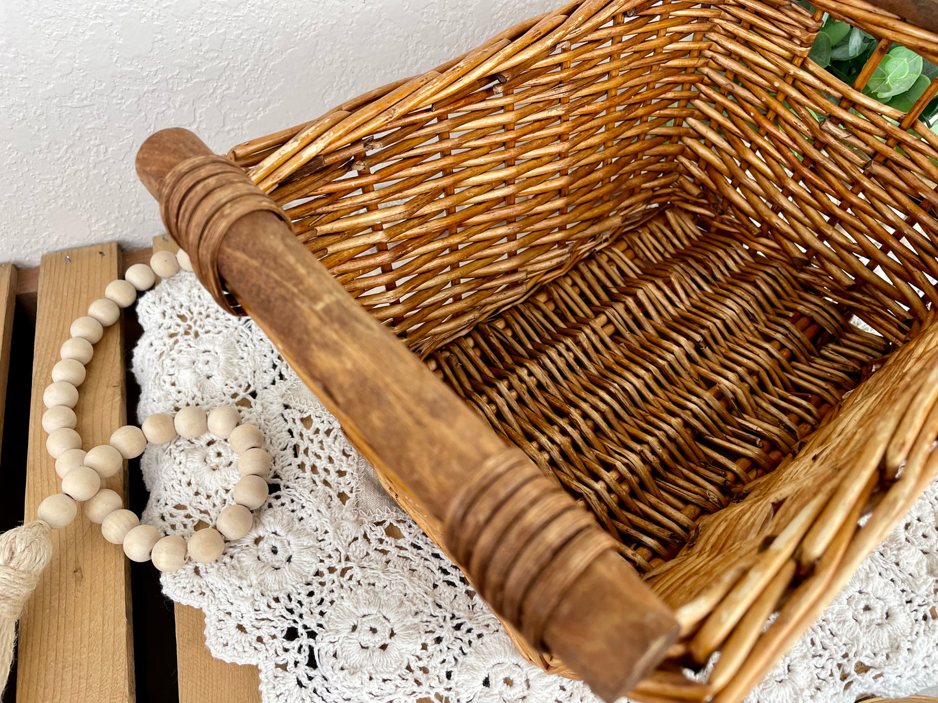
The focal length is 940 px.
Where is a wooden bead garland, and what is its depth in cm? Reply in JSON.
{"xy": [136, 440], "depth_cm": 43.4}
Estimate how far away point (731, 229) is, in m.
0.493
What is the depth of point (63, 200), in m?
0.506
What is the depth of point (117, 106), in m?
0.478
